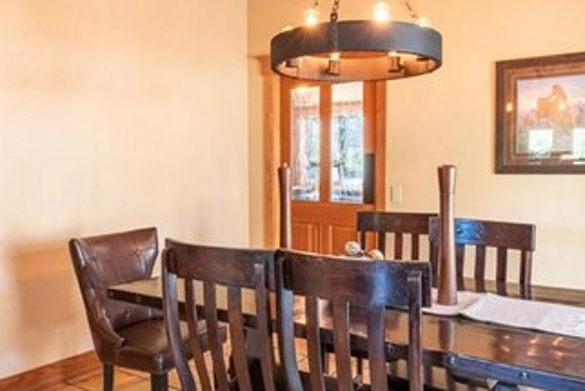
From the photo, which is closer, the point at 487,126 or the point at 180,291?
the point at 180,291

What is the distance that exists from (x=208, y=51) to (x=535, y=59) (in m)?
2.58

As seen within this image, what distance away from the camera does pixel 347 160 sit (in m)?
4.55

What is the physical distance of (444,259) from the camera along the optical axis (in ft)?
6.99

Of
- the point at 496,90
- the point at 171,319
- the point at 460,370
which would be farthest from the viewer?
the point at 496,90

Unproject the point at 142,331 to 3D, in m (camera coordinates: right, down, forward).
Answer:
(-0.76, 0.68, 2.91)

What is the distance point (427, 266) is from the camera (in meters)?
1.45

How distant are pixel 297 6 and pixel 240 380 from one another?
3524mm

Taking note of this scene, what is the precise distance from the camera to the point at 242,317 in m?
1.84

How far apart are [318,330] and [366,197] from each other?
2.88 meters

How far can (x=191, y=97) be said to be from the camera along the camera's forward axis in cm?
444

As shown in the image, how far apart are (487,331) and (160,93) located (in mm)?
3097

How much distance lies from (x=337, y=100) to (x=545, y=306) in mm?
2766

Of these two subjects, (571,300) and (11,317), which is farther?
(11,317)

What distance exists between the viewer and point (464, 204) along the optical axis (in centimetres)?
385

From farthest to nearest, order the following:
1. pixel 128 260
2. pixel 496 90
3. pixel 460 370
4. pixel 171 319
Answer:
1. pixel 496 90
2. pixel 128 260
3. pixel 171 319
4. pixel 460 370

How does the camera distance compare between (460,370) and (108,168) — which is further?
(108,168)

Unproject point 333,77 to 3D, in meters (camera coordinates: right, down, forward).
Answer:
(0.19, -0.55, 2.48)

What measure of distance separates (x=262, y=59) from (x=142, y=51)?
1265 millimetres

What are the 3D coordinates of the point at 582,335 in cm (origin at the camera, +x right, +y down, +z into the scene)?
(96, 45, 182)

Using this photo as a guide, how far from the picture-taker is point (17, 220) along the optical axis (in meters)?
3.33

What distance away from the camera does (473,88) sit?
3.77 m

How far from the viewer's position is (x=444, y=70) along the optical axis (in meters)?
3.87
